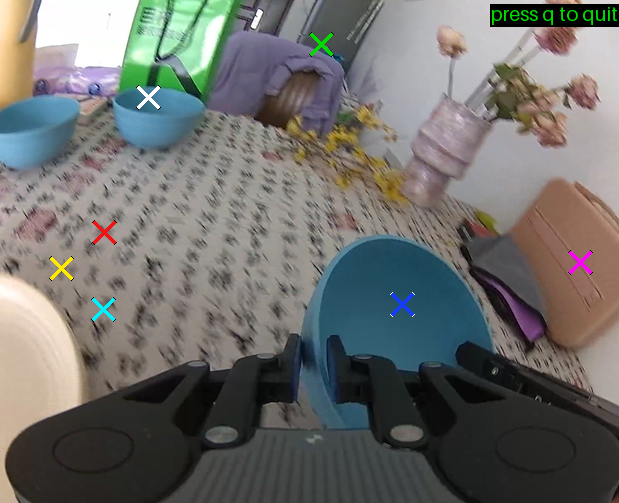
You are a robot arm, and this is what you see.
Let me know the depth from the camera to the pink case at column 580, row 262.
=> Roughly 0.425 metres
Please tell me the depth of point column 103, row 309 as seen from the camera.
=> Roughly 0.223 metres
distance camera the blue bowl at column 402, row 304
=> Roughly 0.221 metres
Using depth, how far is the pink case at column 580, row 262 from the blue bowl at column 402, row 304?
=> Roughly 0.477 metres
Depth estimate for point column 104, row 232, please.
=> Roughly 0.283 metres
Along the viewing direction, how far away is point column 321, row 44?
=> Roughly 2.588 metres
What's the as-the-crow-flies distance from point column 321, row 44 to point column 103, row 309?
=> Roughly 3.138 metres
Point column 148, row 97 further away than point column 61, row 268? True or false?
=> True
